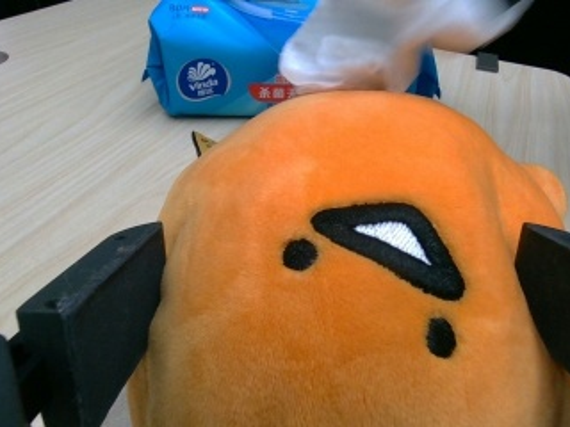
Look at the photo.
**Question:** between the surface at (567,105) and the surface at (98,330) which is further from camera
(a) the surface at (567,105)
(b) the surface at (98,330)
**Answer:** a

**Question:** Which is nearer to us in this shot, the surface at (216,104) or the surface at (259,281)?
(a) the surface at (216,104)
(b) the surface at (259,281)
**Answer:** b

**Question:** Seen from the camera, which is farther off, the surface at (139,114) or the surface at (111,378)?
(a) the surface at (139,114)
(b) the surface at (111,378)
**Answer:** a

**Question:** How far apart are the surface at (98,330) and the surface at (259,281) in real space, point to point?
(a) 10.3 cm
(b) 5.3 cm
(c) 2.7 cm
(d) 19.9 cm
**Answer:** c

